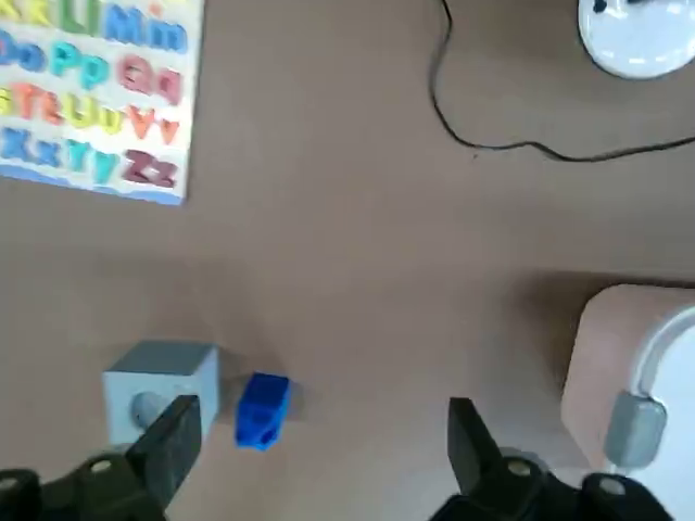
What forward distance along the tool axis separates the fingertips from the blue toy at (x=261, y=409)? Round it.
11 in or so.

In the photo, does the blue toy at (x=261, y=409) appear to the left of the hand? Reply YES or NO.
YES

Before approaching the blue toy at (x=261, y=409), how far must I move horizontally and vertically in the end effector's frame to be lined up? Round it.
It's 4 in left and 5 in down in the gripper's frame.

